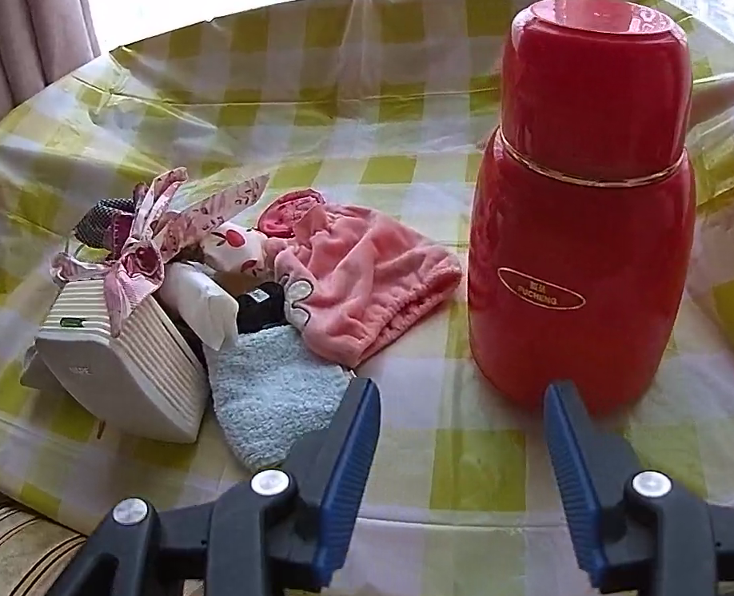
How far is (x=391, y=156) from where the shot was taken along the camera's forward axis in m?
0.548

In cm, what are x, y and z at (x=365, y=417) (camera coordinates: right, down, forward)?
(-0.1, 2.7, 11.1)

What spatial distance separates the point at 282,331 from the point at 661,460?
0.272 m

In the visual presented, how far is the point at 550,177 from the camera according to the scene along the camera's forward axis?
19.8 centimetres

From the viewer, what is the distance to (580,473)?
0.269 feet

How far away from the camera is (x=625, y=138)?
173 mm

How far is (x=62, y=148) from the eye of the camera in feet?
1.745

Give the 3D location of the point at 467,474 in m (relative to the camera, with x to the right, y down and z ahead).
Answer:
(0.057, 0.108, 0.283)

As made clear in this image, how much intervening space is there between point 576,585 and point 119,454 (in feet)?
1.079

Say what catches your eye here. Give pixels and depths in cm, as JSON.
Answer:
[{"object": "pink cap", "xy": [368, 284], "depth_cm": 37.3}, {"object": "pale blue towel", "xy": [273, 393], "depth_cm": 32.5}]

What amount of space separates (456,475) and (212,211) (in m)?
0.272

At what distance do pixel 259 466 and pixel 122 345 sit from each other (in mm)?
111

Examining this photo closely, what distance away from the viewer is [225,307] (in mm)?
324

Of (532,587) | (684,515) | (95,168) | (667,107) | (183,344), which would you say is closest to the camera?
(684,515)

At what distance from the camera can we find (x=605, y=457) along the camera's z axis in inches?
3.29

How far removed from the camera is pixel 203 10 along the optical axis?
0.634 m

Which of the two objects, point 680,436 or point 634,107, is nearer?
point 634,107

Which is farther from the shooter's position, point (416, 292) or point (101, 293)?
point (416, 292)
